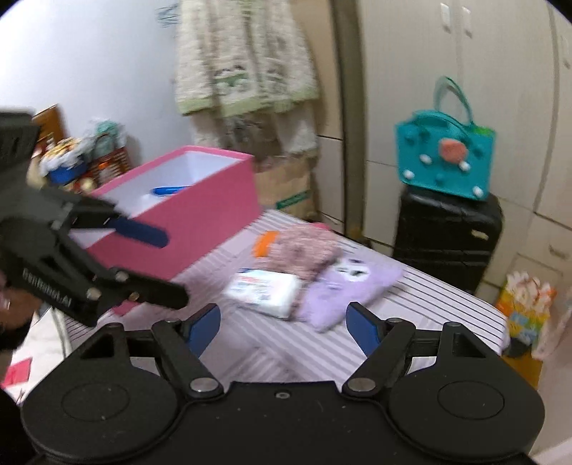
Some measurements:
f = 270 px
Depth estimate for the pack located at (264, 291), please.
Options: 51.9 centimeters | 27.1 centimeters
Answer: 27.1 centimeters
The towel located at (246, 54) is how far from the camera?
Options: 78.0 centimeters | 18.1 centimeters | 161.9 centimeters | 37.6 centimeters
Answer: 78.0 centimeters
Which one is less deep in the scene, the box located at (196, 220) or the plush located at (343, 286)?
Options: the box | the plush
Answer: the plush
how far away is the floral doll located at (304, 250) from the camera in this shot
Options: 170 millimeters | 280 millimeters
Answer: 280 millimeters
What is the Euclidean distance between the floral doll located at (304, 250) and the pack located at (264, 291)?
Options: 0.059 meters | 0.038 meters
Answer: 0.059 meters
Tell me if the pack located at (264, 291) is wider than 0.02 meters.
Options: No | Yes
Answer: Yes
